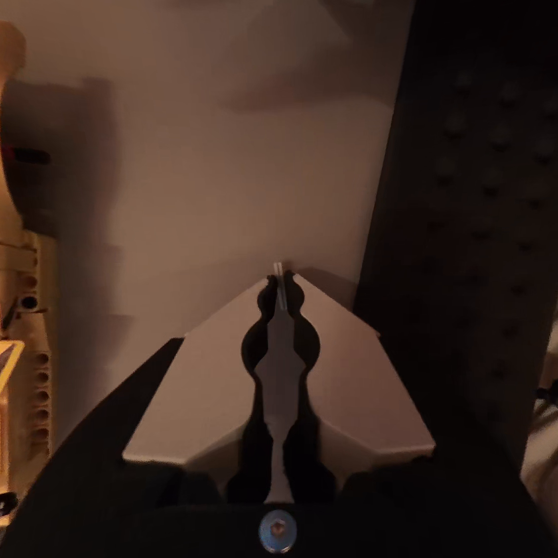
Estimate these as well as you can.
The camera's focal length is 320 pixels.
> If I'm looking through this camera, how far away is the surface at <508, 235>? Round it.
Looks like 6 inches.
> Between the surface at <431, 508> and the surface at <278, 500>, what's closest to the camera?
The surface at <431, 508> sits closer.
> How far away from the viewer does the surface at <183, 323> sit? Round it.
Its depth is about 6 inches.
